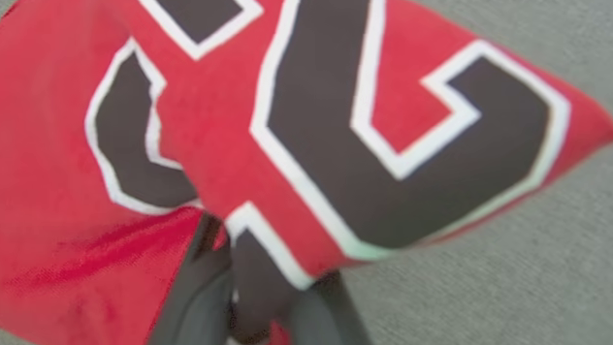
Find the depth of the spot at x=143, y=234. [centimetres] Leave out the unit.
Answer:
11.2
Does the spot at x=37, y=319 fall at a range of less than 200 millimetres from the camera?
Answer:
yes
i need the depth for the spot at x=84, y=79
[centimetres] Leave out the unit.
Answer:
10.6
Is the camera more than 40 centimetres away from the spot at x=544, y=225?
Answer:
no
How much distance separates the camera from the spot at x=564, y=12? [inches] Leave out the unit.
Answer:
9.6
